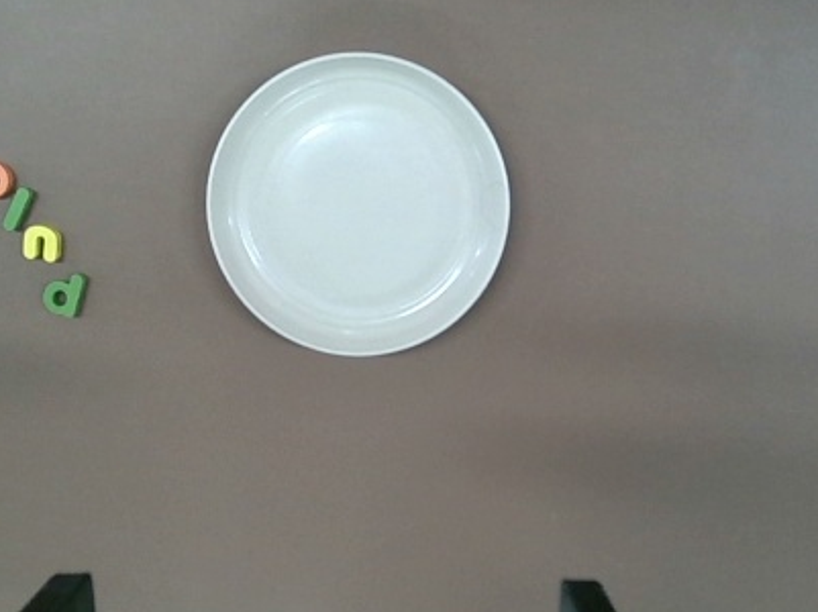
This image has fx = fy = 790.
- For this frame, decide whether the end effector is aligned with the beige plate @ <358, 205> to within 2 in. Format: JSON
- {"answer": false}
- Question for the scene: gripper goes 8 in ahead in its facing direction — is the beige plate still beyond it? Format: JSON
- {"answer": true}
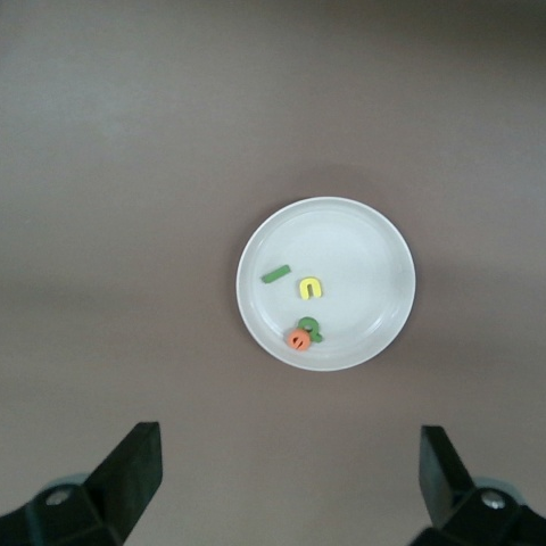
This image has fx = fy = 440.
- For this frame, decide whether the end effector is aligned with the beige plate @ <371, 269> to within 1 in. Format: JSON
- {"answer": false}
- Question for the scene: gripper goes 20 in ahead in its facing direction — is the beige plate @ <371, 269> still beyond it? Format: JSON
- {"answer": false}
